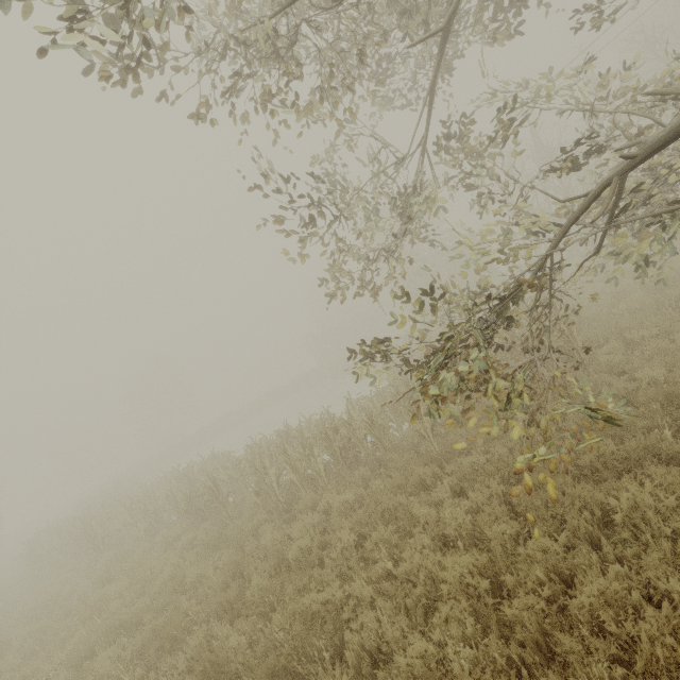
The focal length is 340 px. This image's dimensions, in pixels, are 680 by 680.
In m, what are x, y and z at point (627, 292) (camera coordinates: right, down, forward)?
(10.46, -1.72, 12.38)

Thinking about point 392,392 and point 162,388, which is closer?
point 392,392

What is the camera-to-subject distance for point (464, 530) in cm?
534

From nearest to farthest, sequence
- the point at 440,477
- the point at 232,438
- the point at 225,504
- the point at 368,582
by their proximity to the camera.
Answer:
the point at 368,582 < the point at 440,477 < the point at 225,504 < the point at 232,438

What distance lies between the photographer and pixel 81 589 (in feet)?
37.3

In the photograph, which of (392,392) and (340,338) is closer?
(392,392)

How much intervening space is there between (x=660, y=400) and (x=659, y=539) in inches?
98.5

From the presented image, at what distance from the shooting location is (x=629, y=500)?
3.89 m

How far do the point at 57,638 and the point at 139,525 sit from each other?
4176mm

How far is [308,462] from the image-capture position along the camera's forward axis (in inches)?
353

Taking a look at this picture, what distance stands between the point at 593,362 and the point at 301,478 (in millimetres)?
7822

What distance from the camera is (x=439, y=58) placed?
532 centimetres

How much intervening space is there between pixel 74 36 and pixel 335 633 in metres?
6.66

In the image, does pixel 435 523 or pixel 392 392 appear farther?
pixel 392 392

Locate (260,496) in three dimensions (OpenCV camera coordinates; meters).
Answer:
(-2.20, 4.35, 9.45)

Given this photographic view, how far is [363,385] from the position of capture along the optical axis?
26031mm

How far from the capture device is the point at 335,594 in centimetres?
486

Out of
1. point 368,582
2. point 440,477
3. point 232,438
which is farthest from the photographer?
point 232,438
